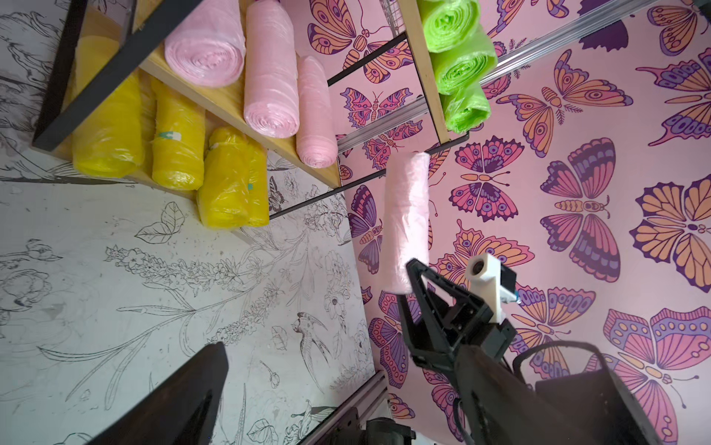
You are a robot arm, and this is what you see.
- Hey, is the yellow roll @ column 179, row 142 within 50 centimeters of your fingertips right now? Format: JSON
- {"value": true}
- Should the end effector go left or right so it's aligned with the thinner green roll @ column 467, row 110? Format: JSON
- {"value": "right"}
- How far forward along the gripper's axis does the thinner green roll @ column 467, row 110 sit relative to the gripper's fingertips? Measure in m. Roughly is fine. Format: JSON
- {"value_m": 0.27}
